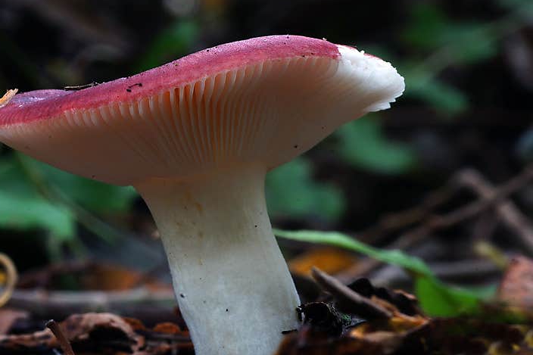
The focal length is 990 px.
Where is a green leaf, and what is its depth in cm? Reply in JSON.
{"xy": [415, 266], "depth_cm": 20.5}
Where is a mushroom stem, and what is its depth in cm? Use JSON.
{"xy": [225, 265], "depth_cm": 17.6}
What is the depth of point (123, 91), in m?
0.151
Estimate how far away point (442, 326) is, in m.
0.164
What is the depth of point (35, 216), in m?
0.279
